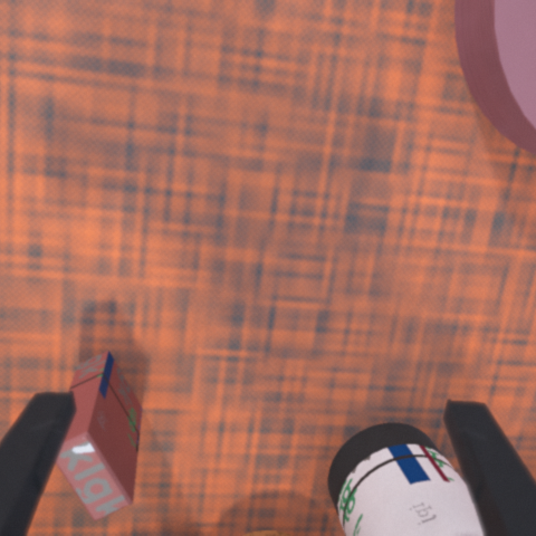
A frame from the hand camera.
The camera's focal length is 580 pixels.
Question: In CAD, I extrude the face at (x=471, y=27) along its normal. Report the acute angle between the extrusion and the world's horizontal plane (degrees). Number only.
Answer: 0

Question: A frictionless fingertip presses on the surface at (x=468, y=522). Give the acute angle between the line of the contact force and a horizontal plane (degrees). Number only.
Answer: 0

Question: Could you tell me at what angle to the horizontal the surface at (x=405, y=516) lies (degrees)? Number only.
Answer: 90

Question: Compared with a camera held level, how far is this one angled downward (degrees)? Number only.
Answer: 72

